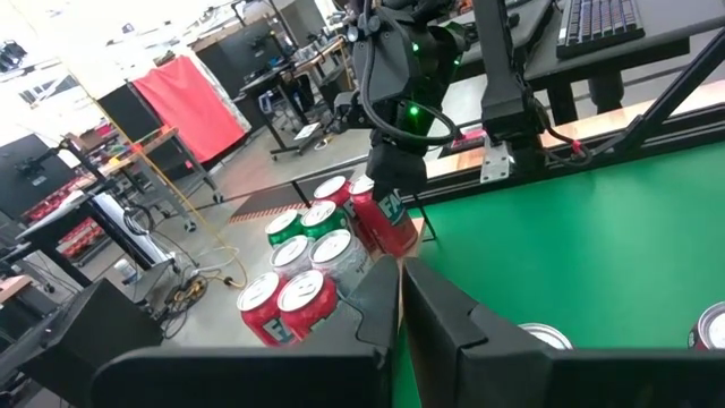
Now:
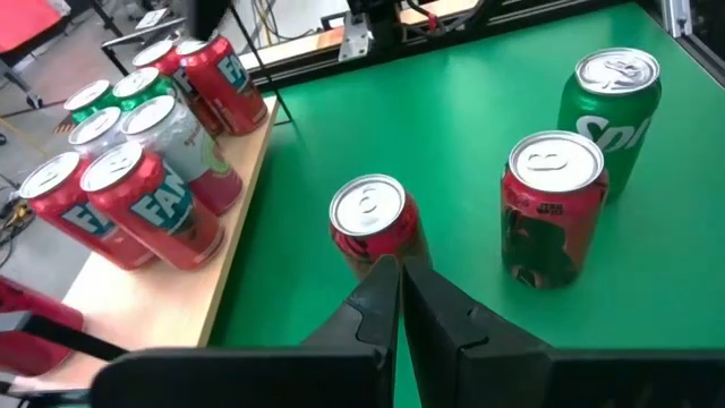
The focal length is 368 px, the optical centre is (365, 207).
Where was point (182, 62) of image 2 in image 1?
[352, 199]
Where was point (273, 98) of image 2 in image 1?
[420, 218]
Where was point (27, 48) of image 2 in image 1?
[219, 157]
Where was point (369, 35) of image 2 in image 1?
[510, 159]
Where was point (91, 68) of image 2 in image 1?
[259, 170]
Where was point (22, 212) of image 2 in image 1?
[197, 287]
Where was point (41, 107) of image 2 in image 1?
[221, 202]
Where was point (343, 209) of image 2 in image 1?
hidden
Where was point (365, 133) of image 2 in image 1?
[510, 256]
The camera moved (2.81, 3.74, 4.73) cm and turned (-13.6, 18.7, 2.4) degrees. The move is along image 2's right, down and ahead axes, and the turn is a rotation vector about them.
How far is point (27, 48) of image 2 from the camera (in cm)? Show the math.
In image 1: (219, 157)
Lens distortion: small
Without the rotation = (219, 157) rotated by (13.6, -18.7, -2.4) degrees = (28, 50)
Parallax in y = 50 - 48 = 2 px, too small to triangulate
Depth by eye ≈ 409.6 cm
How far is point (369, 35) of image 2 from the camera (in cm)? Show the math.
In image 1: (510, 159)
Lens distortion: small
Without the rotation = (510, 159) rotated by (13.6, -18.7, -2.4) degrees = (383, 68)
Parallax in y = 68 - 35 = 33 px
Pixels from centre = 68 - 207 = -139 px
Depth = (focal length · move down - pixels from centre · move ahead) / parallax = (368 · 3.74 - (-139) · 4.73) / 33 = (1376.32 - (-657.47)) / 33 = 2033.79 / 33 = 61.6 cm
